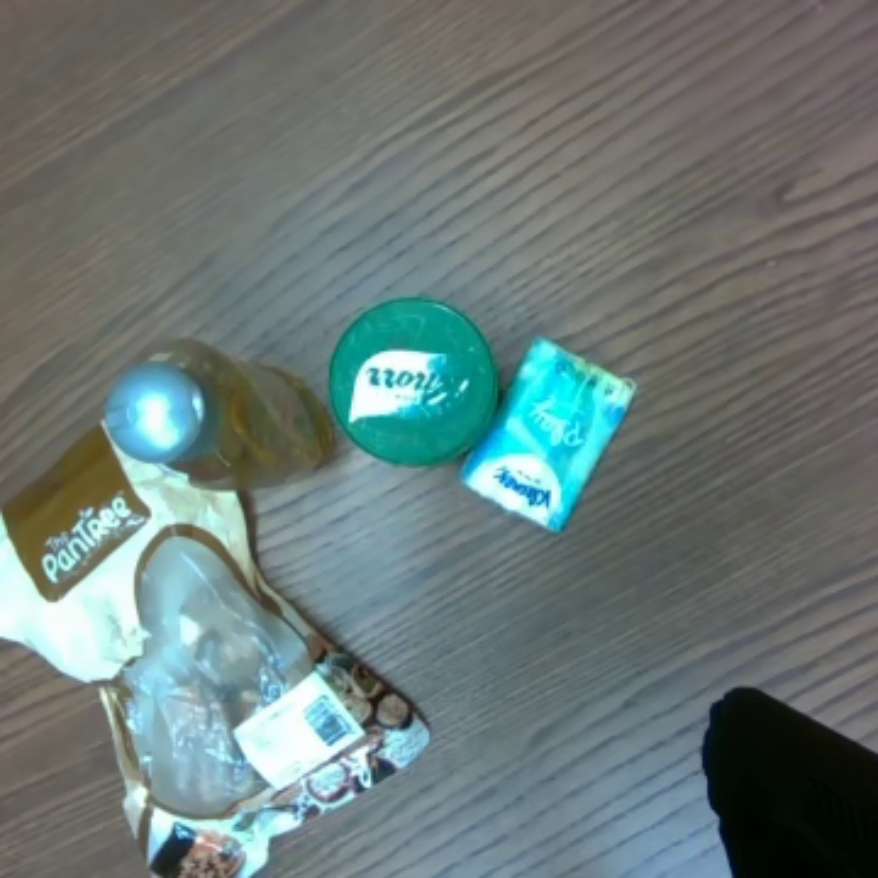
**the green-lidded jar located at <410, 384> broader than 40 millimeters
(Y/N)**
Y

**Who's farther from the camera here, the silver-capped bottle located at <159, 406> or the teal tissue packet located at <545, 435>?**
teal tissue packet

**How much distance lies between the wooden tabletop located at <825, 223> and the green-lidded jar located at <410, 384>, point to point (mm)? Number only.**
216

